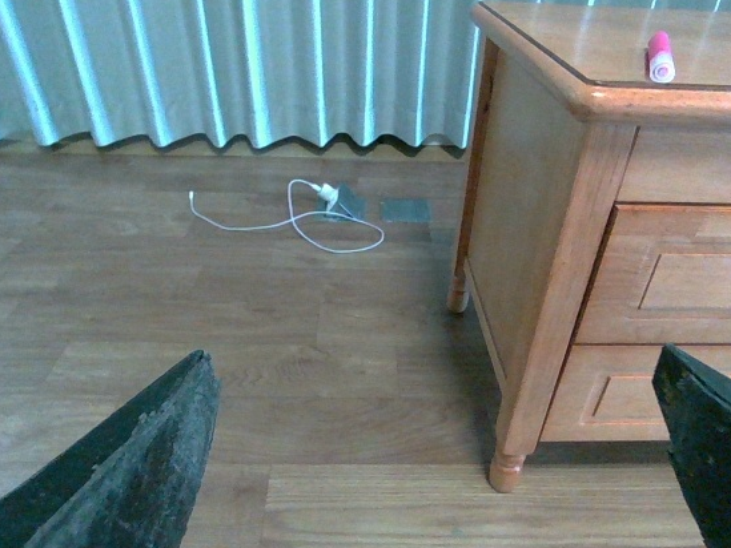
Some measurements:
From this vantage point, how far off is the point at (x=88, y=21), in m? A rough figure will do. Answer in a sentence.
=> The point at (x=88, y=21) is at a depth of 1.31 meters.
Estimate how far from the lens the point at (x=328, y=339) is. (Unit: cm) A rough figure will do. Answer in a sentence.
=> Along the camera's viewing axis, the point at (x=328, y=339) is 90 centimeters out.
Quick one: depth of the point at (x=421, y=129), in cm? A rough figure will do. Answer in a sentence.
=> The point at (x=421, y=129) sits 147 centimeters from the camera.
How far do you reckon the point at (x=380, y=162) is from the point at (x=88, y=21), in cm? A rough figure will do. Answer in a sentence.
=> The 3D distance between the point at (x=380, y=162) and the point at (x=88, y=21) comes to 81 centimeters.
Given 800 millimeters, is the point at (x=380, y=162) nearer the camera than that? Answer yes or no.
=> No.
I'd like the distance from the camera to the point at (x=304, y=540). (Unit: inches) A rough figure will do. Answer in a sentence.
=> The point at (x=304, y=540) sits 24 inches from the camera.
